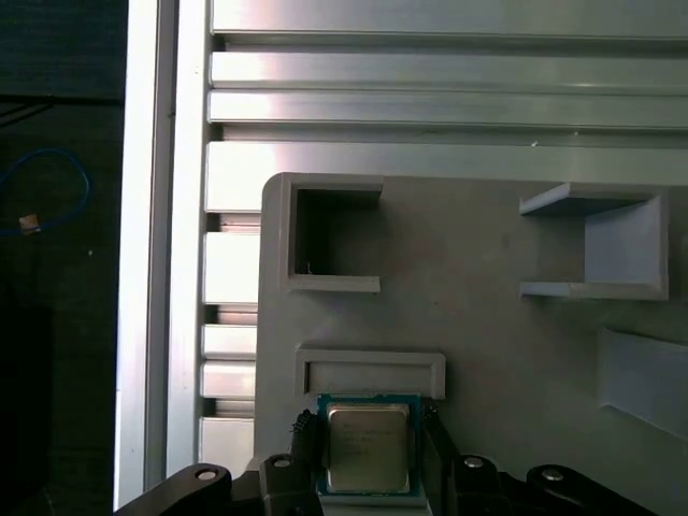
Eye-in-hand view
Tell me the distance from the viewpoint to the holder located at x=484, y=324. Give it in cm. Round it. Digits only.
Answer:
17
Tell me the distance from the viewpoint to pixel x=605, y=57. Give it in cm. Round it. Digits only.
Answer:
19
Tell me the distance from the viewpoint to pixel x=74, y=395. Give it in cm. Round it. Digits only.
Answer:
102
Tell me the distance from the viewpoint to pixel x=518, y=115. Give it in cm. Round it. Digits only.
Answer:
18
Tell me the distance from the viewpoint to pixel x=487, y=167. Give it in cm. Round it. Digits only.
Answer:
18
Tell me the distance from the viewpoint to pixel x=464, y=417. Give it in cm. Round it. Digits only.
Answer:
17
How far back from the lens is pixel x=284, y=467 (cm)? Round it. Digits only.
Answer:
11
